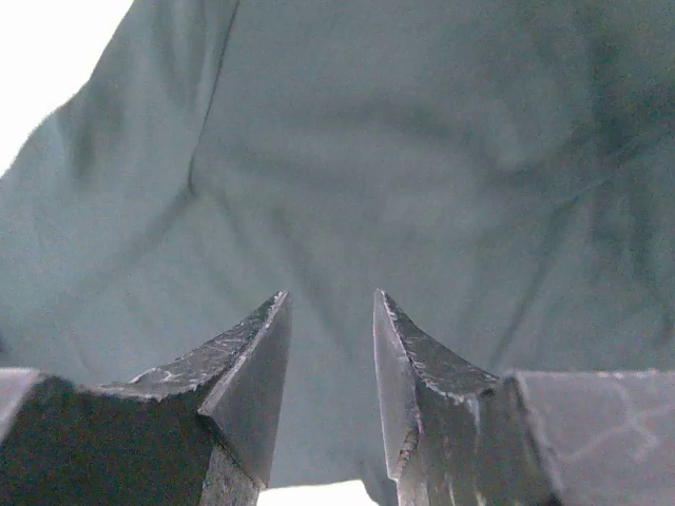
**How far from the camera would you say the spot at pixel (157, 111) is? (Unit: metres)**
0.281 metres

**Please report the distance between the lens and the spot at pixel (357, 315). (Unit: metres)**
0.287 metres

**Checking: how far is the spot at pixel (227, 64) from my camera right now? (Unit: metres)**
0.249 metres

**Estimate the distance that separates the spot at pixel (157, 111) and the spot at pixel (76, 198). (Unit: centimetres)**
12.5 centimetres

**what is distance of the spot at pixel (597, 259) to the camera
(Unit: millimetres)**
220 millimetres

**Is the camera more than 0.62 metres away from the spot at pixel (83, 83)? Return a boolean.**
false

